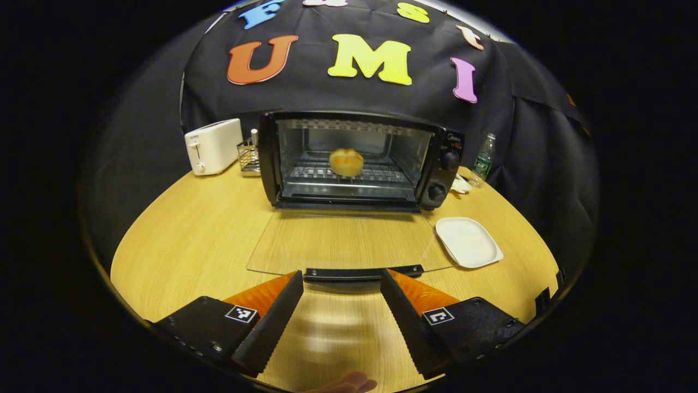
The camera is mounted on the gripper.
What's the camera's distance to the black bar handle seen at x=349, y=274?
~0.177 m

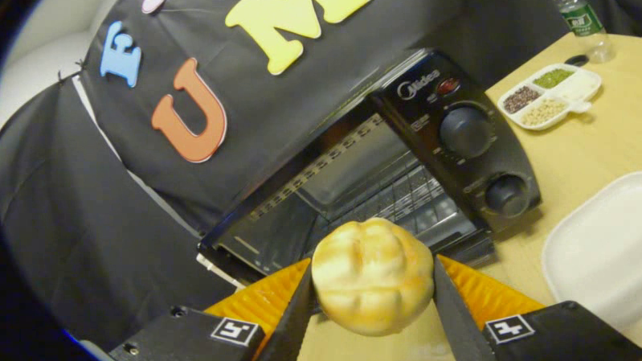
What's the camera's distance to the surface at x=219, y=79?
~0.696 m

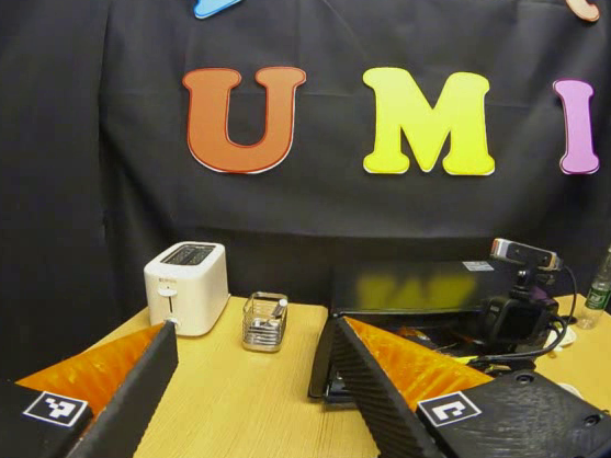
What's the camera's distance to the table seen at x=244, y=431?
~0.385 m

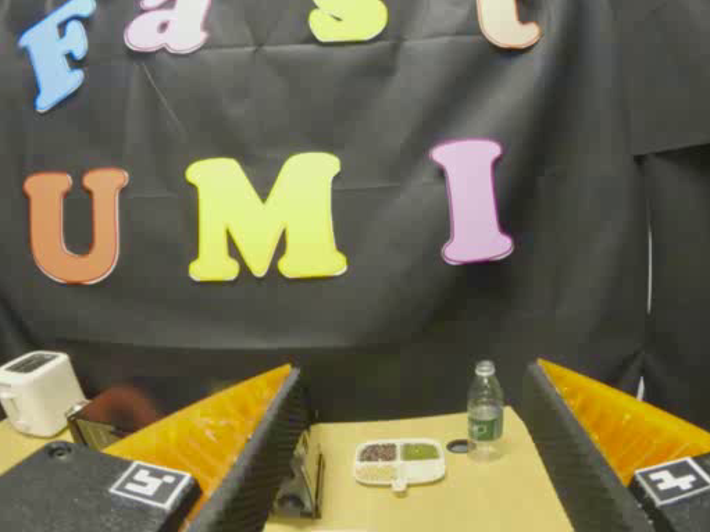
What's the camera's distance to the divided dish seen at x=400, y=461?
~0.772 m

